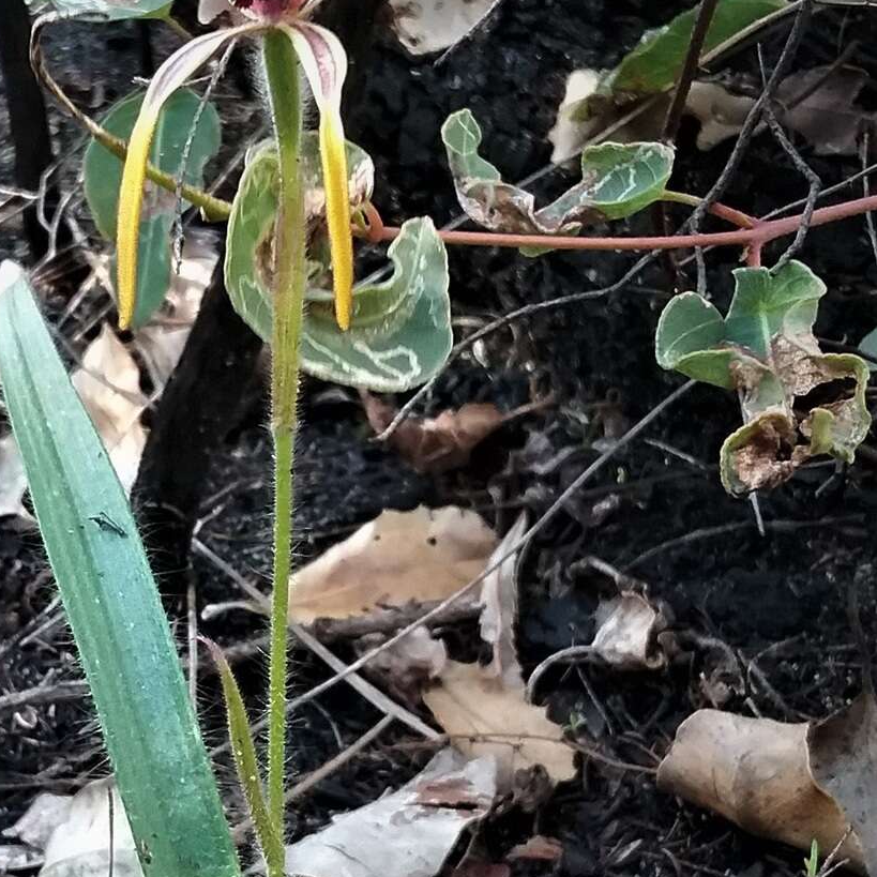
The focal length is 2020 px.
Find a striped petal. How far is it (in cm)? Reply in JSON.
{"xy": [332, 150], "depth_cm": 21.6}
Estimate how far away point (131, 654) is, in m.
0.29
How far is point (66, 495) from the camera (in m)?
0.30
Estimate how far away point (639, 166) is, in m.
0.34
